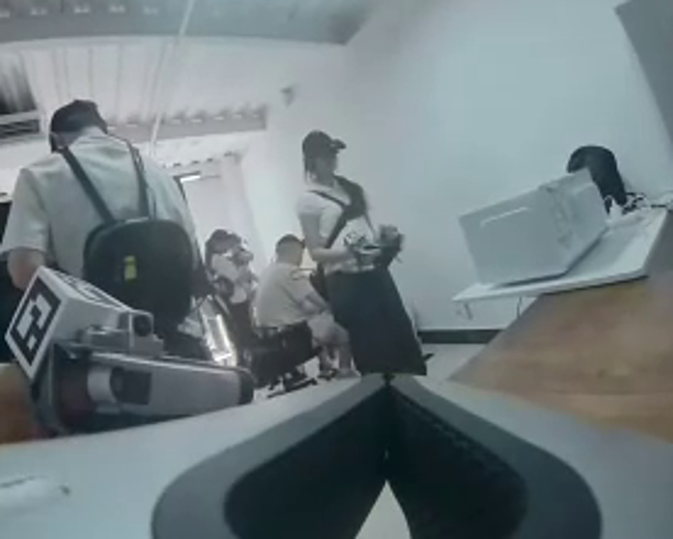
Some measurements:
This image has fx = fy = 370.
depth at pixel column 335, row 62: 10.1 ft
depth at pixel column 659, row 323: 1.6 ft
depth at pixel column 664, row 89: 2.7 ft
